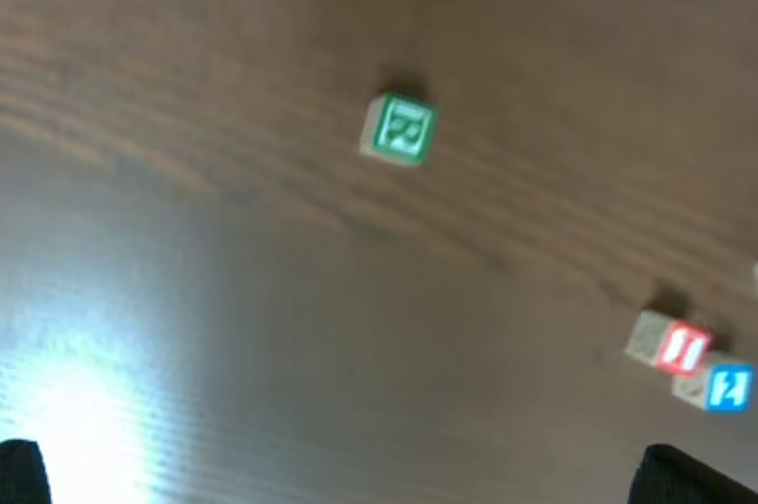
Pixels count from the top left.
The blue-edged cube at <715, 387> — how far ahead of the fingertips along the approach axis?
24.5 cm.
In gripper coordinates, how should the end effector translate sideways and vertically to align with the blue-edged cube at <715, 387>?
Right by 23.9 cm / down by 17.6 cm.
